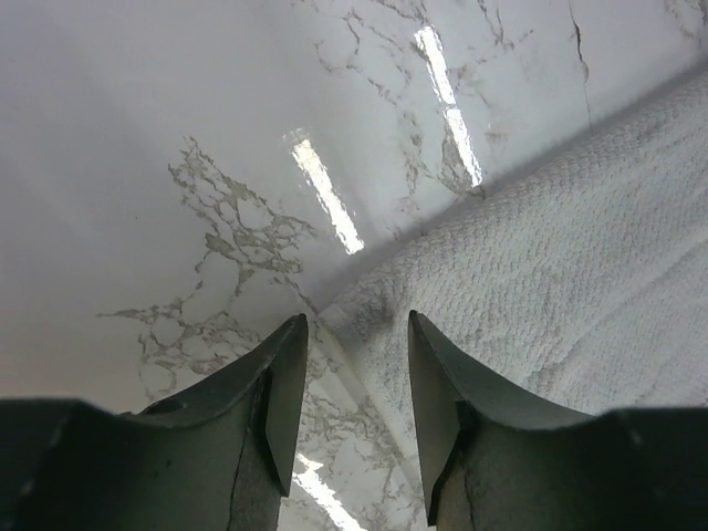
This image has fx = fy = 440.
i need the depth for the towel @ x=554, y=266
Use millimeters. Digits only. 190
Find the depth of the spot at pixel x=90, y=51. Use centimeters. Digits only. 10
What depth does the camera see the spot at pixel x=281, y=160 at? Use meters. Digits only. 0.13
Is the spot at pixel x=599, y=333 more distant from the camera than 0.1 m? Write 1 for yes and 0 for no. 1
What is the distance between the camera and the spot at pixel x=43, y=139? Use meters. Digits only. 0.11
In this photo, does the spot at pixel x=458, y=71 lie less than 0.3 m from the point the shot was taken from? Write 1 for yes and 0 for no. 1
